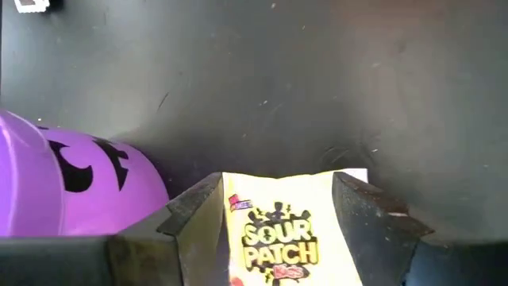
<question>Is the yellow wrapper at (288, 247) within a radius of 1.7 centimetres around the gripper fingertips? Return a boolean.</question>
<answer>false</answer>
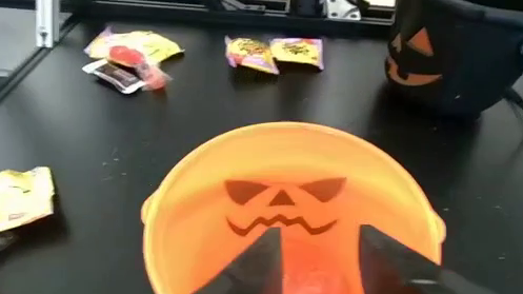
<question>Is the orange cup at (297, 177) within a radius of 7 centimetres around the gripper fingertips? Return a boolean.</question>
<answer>false</answer>
